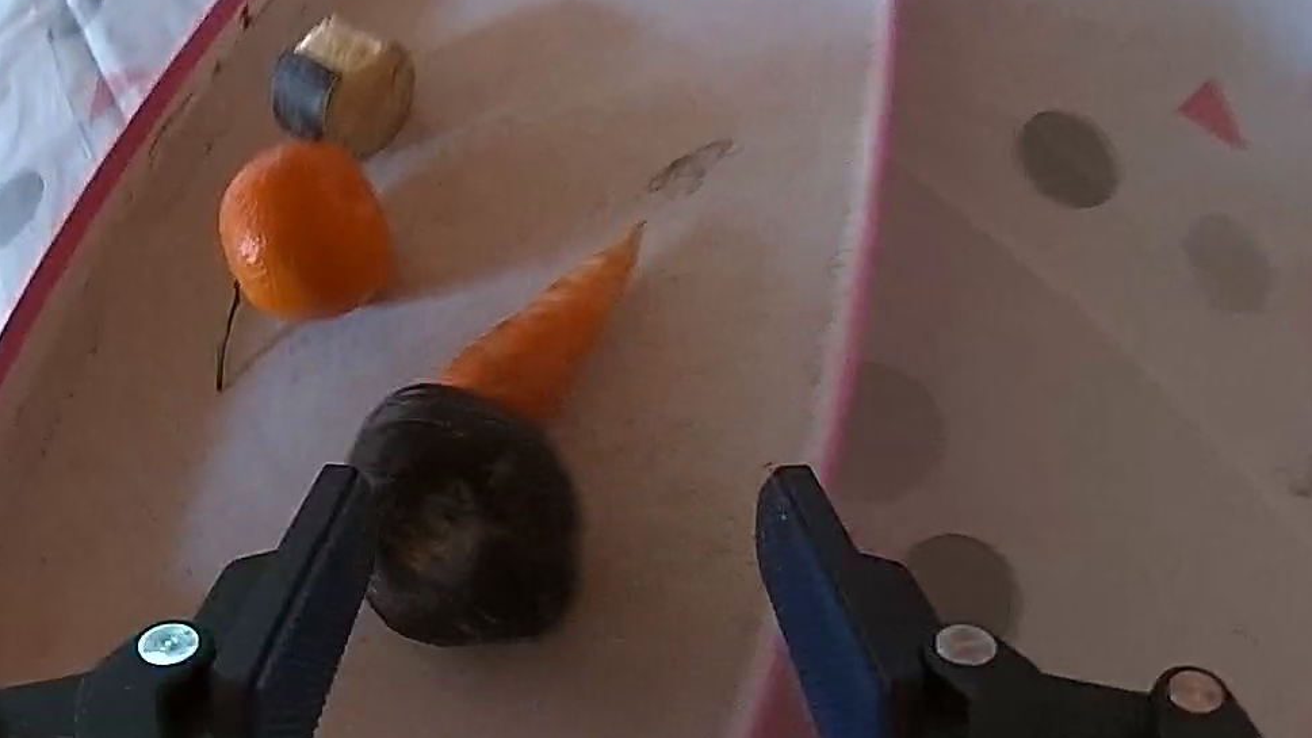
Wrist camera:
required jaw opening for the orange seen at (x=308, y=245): 3.7 centimeters
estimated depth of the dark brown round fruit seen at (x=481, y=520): 14.0 centimeters
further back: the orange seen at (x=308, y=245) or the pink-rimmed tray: The pink-rimmed tray
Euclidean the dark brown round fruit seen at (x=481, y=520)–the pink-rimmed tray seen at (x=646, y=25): 15.2 centimeters
